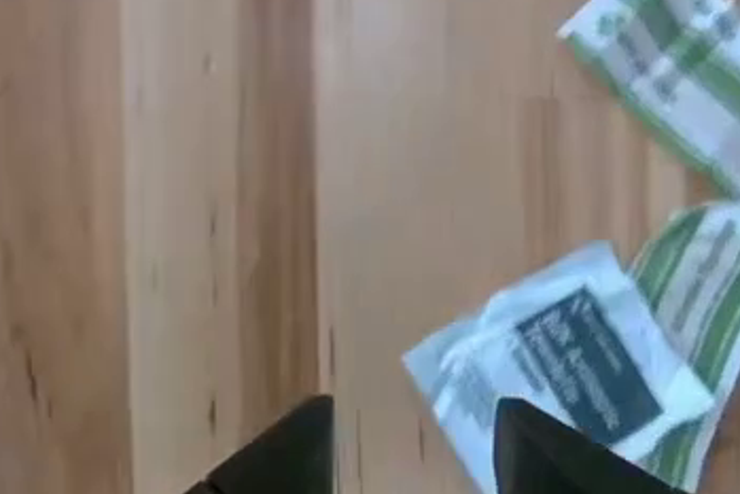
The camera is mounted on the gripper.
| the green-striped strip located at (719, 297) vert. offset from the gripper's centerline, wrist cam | up 0.4 cm |
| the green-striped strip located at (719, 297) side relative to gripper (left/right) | right |
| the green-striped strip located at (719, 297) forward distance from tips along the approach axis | 6.1 cm |
